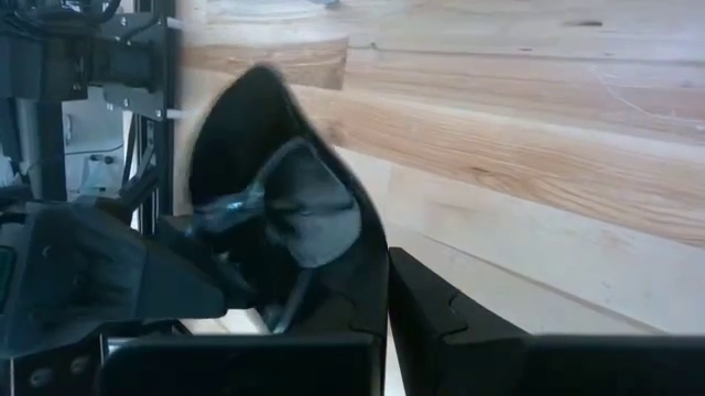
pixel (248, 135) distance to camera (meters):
0.130
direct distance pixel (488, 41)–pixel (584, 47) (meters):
0.050
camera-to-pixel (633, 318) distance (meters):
0.178
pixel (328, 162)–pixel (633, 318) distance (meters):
0.176
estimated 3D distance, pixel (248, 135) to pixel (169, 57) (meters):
0.391
